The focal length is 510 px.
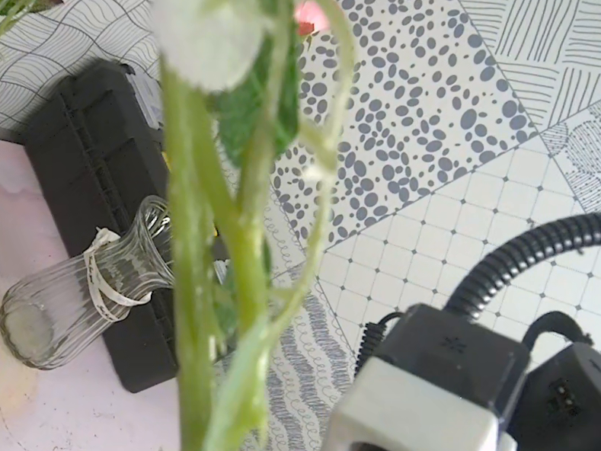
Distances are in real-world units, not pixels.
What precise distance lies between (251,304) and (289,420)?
79.6 centimetres

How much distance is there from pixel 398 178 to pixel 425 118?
0.085 meters

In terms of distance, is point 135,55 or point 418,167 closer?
point 135,55

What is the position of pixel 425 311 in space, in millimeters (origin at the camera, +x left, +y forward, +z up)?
(-30, 139, -21)

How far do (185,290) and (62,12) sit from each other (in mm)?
614

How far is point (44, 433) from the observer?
1.621 ft

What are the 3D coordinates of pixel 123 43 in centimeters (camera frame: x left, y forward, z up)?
(24.4, 68.1, 23.4)

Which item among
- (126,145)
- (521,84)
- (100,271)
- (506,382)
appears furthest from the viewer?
(521,84)

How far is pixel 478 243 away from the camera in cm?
75.9

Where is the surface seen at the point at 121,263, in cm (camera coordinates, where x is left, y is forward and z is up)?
(18.2, 49.1, -3.6)

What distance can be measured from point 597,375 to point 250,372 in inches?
6.47

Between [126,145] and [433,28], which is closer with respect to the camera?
[126,145]

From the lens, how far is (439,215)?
0.772 metres

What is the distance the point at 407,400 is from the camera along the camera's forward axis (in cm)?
12.1

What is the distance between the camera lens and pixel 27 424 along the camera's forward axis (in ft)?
1.569

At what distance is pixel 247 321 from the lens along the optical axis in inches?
2.68

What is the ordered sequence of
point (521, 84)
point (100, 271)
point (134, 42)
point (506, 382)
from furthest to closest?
point (521, 84) > point (134, 42) > point (100, 271) > point (506, 382)

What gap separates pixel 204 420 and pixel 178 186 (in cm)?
3.1

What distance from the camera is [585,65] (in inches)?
29.08

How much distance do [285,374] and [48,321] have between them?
421 millimetres

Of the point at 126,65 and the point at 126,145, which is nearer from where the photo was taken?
the point at 126,145

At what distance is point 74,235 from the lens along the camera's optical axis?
667 mm

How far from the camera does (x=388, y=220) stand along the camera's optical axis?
2.590ft
